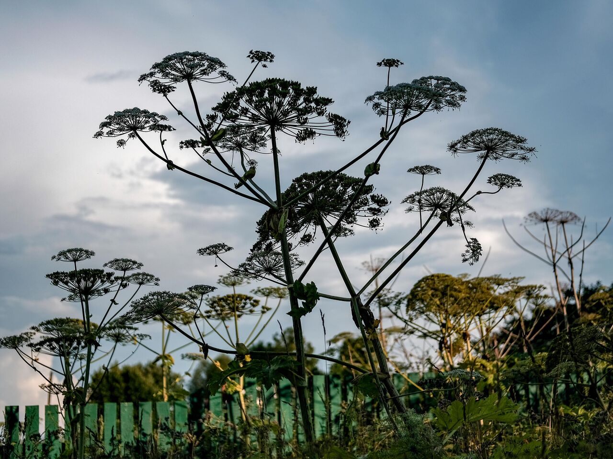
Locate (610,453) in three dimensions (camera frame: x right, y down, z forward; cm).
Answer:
(179, 132, 340)

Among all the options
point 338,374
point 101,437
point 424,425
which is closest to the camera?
point 424,425

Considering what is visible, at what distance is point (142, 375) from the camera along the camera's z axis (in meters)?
33.6

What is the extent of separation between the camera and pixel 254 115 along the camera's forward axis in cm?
498

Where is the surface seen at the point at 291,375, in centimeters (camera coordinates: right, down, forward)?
(-12, 113, 448)

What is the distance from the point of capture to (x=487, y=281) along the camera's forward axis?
31.3 ft

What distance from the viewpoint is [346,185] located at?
5.37 m

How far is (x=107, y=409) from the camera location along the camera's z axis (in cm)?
1047

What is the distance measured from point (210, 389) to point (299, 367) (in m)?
0.73

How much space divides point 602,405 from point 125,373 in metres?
31.7

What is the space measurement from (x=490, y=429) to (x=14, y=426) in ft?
26.8

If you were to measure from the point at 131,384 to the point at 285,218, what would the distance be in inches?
1223

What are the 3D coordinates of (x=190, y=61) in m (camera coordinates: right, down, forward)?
(-0.99, -1.43, 4.92)

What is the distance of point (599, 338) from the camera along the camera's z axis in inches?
222

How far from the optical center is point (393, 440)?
4215 mm

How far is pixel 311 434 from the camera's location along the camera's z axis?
13.8ft

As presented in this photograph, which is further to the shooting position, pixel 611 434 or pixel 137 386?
pixel 137 386

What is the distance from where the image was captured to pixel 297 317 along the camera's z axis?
4438 mm

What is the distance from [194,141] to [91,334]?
2593 millimetres

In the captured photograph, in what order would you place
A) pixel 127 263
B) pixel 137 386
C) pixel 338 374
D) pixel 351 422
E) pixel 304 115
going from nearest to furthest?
pixel 351 422
pixel 304 115
pixel 127 263
pixel 338 374
pixel 137 386

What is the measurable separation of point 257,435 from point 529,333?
5.11m

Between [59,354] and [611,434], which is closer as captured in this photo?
[611,434]

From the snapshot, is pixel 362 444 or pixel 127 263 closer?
pixel 362 444
